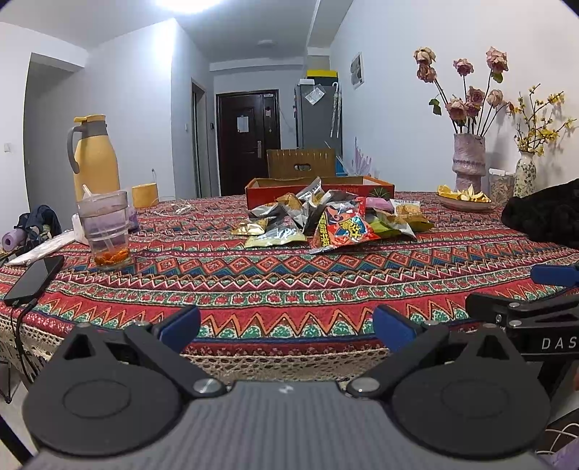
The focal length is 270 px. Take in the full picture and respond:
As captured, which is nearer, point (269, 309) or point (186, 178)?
point (269, 309)

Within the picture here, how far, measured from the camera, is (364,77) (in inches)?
82.15

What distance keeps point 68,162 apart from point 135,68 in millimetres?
1518

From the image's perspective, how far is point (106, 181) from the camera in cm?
59.2

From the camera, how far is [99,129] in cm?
56.4

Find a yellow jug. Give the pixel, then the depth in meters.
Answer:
(95, 156), 0.550 meters

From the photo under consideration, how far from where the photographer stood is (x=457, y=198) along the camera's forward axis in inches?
24.96

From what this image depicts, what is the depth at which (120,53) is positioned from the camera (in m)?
2.256

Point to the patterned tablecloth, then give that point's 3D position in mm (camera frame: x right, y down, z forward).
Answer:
[275,275], at (-14, 41, 319)

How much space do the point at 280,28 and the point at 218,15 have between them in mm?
935

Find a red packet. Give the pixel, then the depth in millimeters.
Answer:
(344,230), 405 millimeters

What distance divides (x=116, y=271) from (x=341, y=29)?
3.505 meters

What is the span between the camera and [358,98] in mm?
2381

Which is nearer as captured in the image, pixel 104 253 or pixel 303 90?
pixel 104 253

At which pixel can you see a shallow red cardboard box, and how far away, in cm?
(261,196), 56.8 cm

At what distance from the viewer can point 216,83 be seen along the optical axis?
4.388 m

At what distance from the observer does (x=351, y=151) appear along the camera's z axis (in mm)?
2858

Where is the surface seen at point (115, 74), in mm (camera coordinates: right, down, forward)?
(-2104, -2040, 2337)

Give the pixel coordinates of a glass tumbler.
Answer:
[105,231]

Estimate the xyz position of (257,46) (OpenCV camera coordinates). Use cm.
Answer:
(-48.3, -314.8, 354.9)

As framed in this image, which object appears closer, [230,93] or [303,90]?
[303,90]

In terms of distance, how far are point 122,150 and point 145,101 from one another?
645 millimetres
